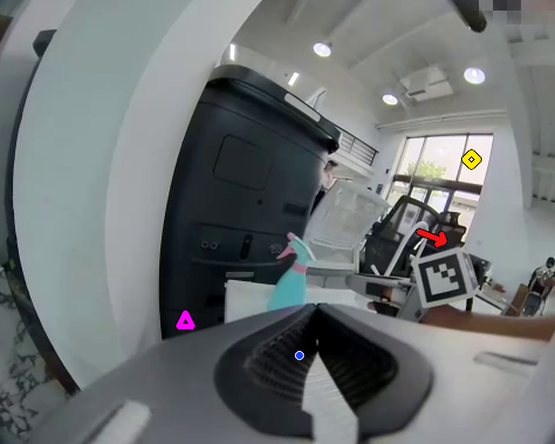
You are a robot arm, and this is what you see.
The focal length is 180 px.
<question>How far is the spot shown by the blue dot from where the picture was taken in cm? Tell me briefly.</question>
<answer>8.7 centimetres, roughly.</answer>
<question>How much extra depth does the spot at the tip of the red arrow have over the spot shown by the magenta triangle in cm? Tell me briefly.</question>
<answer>76.1 centimetres, approximately.</answer>
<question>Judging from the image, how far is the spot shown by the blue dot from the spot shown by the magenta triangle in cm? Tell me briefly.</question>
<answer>Close to 62.7 centimetres.</answer>
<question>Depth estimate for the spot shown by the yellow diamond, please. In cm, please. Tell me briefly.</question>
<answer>Maybe 277.0 centimetres.</answer>
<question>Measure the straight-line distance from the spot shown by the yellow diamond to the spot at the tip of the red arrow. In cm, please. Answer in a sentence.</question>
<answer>It comes to 412.8 centimetres.</answer>
